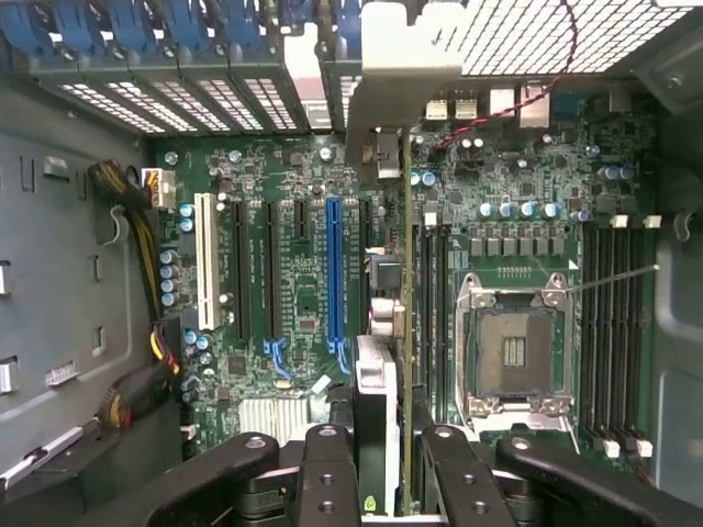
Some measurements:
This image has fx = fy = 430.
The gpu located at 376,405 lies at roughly 4.8in from the camera.
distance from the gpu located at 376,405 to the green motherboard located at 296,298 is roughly 6.7in
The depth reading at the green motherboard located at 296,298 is 11.2in.
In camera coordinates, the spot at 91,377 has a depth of 8.7in.
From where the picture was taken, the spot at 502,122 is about 10.3in away.
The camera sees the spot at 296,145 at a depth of 11.0in.
